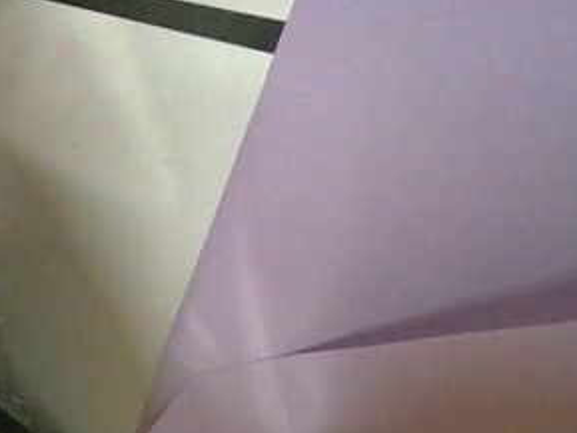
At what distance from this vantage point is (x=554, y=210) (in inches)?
2.92

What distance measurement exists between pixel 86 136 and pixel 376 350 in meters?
0.060

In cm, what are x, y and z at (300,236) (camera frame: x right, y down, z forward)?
(0.1, 0.2, 9.4)

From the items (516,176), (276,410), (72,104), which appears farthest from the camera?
(72,104)

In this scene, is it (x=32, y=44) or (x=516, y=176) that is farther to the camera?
(x=32, y=44)

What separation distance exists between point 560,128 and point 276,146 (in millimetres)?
35

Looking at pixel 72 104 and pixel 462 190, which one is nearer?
pixel 462 190

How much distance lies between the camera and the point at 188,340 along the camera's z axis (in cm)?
10.9

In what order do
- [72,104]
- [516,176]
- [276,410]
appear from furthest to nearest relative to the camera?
[72,104] > [276,410] > [516,176]

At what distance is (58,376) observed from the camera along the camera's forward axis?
0.132 m

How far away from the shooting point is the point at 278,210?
0.096 meters

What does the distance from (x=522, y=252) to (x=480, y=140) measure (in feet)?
0.039

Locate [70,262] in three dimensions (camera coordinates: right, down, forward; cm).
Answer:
(-3.5, 0.7, 12.7)

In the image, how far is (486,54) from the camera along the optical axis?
7.8 centimetres

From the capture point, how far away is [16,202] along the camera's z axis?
13.6 centimetres

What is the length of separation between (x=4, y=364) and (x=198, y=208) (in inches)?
2.43

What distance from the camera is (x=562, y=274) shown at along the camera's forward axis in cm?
7.4

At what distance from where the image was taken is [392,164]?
0.085 meters

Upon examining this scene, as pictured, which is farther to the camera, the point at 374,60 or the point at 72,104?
the point at 72,104

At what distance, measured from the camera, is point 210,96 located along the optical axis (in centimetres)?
10.3

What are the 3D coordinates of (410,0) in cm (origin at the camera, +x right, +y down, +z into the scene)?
(1.3, -2.2, 8.3)
